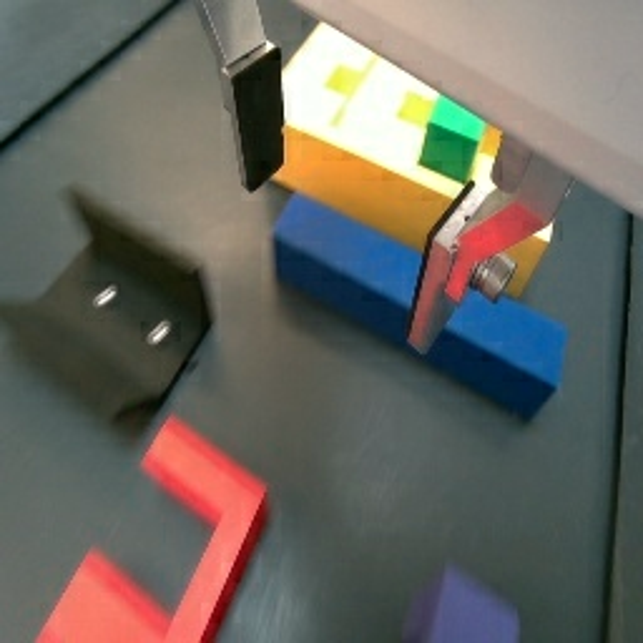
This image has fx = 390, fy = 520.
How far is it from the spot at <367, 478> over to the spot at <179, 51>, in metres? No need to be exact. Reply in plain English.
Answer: A straight line from the spot at <367, 478> to the spot at <179, 51> would be 0.41m long.
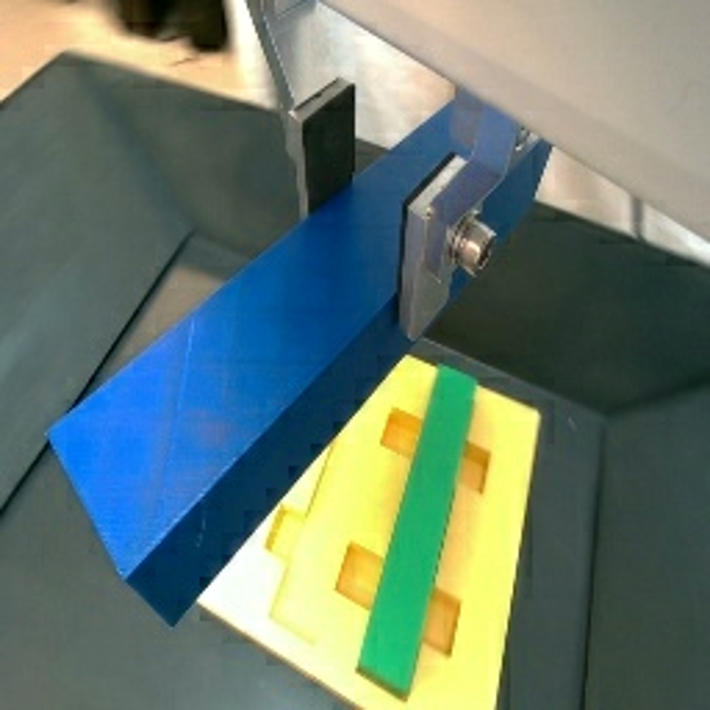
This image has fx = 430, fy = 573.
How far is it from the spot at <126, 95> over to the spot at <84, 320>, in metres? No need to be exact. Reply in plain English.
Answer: A straight line from the spot at <126, 95> to the spot at <84, 320> would be 0.20m long.
